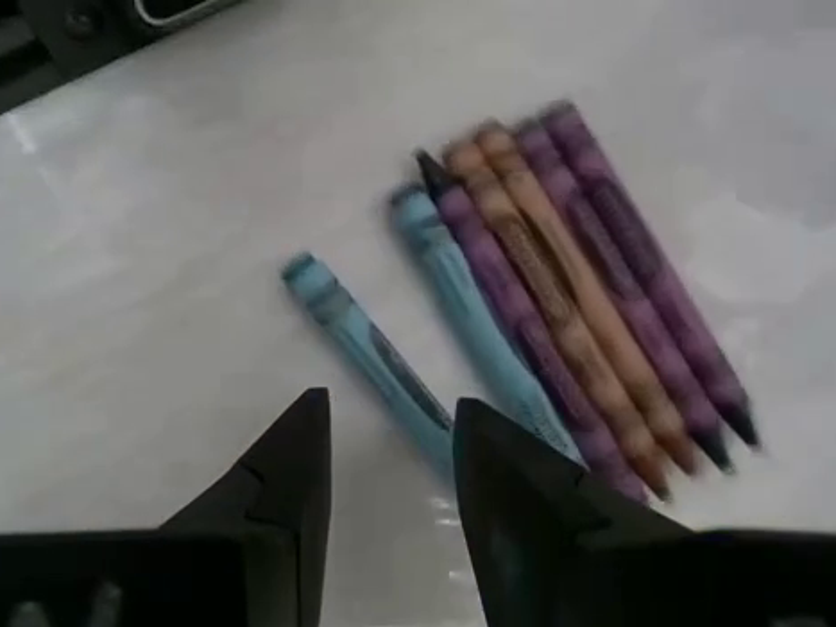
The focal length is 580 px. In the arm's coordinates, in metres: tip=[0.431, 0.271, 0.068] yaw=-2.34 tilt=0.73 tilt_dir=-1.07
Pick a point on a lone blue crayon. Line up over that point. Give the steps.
Lone blue crayon: at (366, 344)
Where the gripper would land: (373, 435)
Gap right in the picture: about -0.003 m
Gap up in the picture: about 0.018 m
Picture right, in the arm's axes = (cos(yaw), sin(yaw)) = (cos(-2.34), sin(-2.34)) = (-0.696, -0.718)
Picture up, in the arm's axes = (-sin(yaw), cos(yaw)) = (0.718, -0.696)
Move = gap right * picture right + gap up * picture up = -0.003 * (-0.696, -0.718) + 0.018 * (0.718, -0.696) = (0.015, -0.010) m
Goal = tip + move = (0.431, 0.271) + (0.015, -0.010) = (0.446, 0.261) m
Length of the move = sqrt(0.015^2 + (-0.010)^2) = 0.018 m
Already lined up (within 0.02 m)? 0.018 < 0.02, so yes
